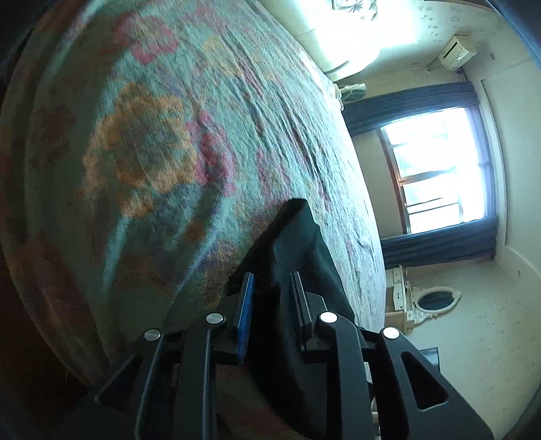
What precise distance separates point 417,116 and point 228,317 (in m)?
3.543

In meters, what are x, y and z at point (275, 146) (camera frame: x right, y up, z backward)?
(0.005, 0.101, -0.248)

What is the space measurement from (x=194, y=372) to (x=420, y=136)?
3.613 metres

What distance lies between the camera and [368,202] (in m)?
1.233

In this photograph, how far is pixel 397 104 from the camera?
2142 millimetres

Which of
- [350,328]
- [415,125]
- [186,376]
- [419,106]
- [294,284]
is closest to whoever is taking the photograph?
[186,376]

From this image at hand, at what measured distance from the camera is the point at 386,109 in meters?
2.249

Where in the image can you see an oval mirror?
(432,300)

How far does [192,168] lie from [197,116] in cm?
4.7

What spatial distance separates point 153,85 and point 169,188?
0.077 meters

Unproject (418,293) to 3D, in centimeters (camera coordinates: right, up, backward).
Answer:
(238.8, -107.5, -263.2)

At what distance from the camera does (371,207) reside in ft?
4.475

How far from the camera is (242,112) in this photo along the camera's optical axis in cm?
19.5

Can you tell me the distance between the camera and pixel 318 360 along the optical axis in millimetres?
66

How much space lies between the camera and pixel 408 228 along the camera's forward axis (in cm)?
296.4

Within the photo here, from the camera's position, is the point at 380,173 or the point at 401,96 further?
the point at 380,173

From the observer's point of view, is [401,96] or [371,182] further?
[371,182]

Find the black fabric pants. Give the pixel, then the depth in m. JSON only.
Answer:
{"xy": [297, 244], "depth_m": 0.224}

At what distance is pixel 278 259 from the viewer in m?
0.186
